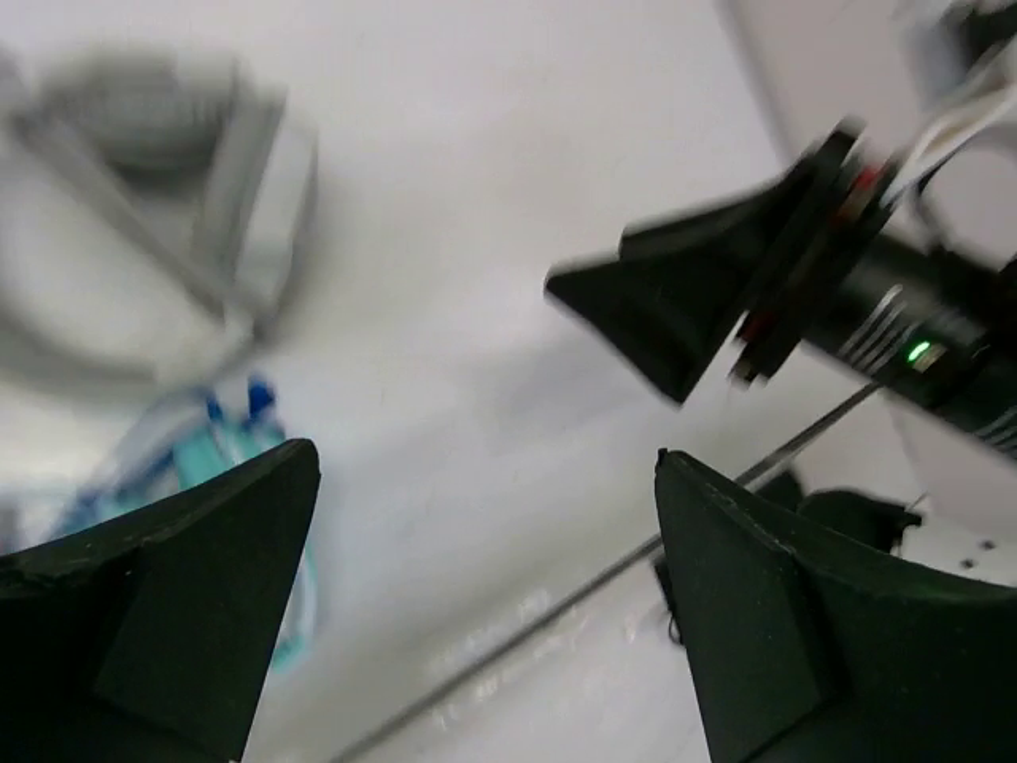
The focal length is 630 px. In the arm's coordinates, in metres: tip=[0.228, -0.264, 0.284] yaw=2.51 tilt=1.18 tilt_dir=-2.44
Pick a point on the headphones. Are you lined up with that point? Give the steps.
Headphones: at (121, 123)
Going straight down, the gripper lands at: (277, 504)
Error right in the picture ~ -0.103 m
Error up in the picture ~ 0.173 m
Picture right, in the arm's axes = (cos(yaw), sin(yaw)) = (cos(2.51), sin(2.51)) = (-0.807, 0.590)
Picture up, in the arm's axes = (-sin(yaw), cos(yaw)) = (-0.590, -0.807)
Move = error right * picture right + error up * picture up = -0.103 * (-0.807, 0.590) + 0.173 * (-0.590, -0.807) = (-0.019, -0.200) m
New position = tip + move = (0.228, -0.264) + (-0.019, -0.200) = (0.209, -0.464) m
Length of the move = sqrt((-0.019)**2 + (-0.200)**2) = 0.201 m
Lined up (within 0.02 m)? 0.201 >= 0.02, so no
